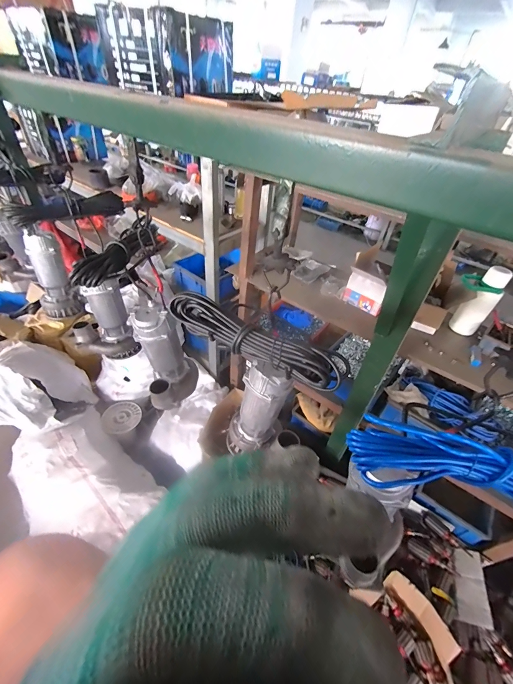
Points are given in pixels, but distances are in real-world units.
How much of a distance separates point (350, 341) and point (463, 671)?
1296 mm

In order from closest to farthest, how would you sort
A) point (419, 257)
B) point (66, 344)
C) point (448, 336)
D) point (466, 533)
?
point (419, 257), point (448, 336), point (466, 533), point (66, 344)

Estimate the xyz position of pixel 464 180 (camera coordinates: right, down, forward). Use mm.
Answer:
(215, -167, 302)

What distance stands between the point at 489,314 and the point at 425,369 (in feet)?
1.119

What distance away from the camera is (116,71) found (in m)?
1.141

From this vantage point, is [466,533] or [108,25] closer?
[108,25]

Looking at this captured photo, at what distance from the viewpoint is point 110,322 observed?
48.27 inches

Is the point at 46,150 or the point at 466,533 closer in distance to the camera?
the point at 466,533

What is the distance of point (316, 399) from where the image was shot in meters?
1.519

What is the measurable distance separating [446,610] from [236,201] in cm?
192.7

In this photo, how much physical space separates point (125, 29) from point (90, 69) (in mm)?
488

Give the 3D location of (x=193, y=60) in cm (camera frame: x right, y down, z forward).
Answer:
(-23.8, -106.6, 110.7)

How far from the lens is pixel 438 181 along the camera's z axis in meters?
0.316

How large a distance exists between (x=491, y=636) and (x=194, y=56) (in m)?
2.410

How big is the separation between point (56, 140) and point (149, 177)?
0.963 metres

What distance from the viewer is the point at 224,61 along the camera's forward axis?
1197mm

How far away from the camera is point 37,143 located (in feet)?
6.486

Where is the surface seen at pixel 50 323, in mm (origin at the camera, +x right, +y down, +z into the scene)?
(-1307, -115, 1853)

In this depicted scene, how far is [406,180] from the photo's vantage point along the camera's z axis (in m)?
0.332

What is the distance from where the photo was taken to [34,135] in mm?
1923

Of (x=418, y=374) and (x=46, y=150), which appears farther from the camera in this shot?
(x=46, y=150)

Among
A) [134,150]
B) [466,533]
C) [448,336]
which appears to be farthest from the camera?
[466,533]

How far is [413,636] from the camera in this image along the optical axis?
104.8 centimetres
